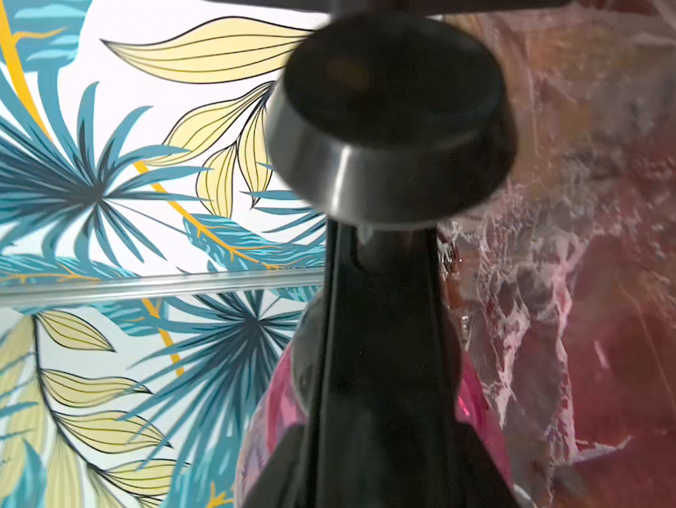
From the camera, how far is the point at (58,276)?
A: 178.7 cm
B: 92.4 cm
B
Does the gap between the lens and the point at (658,409) exceed 12 cm?
A: Yes
B: No
A
So is the point at (642,67) further from the camera than 9 cm, would you say?
A: No
B: Yes
B
Find the distance between the point at (543,227) and the camera.
A: 11.1 cm
B: 15.9 cm
C: 22.8 cm
C
